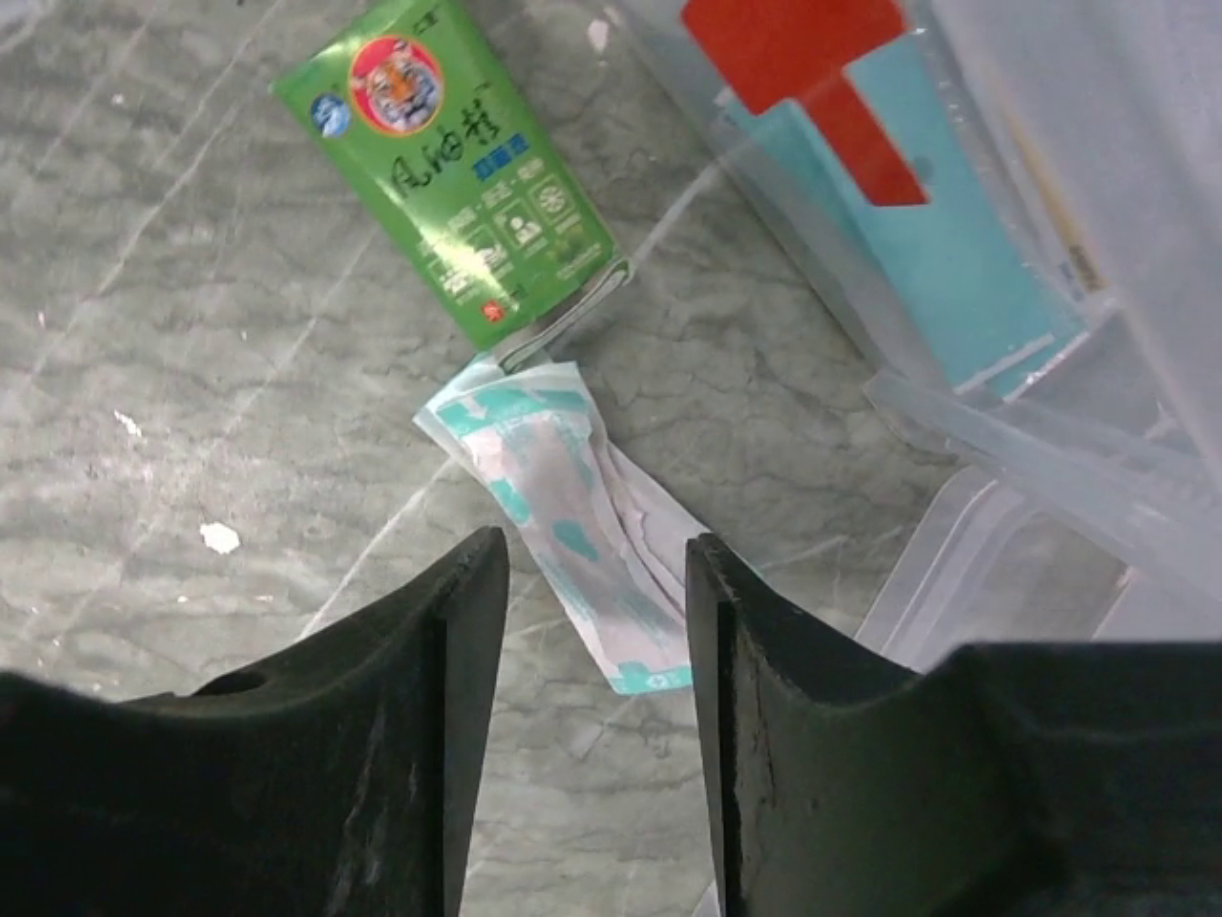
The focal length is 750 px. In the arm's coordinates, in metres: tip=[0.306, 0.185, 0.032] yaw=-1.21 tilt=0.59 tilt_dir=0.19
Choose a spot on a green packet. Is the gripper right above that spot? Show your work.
Green packet: at (409, 104)
Where the gripper would land: (605, 518)
Error right in the image ≈ -0.033 m
Error up in the image ≈ 0.079 m
Image right, in the arm's axes = (cos(yaw), sin(yaw)) = (cos(-1.21), sin(-1.21)) = (0.353, -0.936)
Image up, in the arm's axes = (-sin(yaw), cos(yaw)) = (0.936, 0.353)
Move = error right · image right + error up · image up = -0.033 · (0.353, -0.936) + 0.079 · (0.936, 0.353) = (0.062, 0.059) m
Goal = tip + move = (0.306, 0.185) + (0.062, 0.059) = (0.368, 0.244) m
Length of the move = √(0.062² + 0.059²) = 0.086 m
Lined up (within 0.02 m)? 0.086 ≥ 0.02, so no
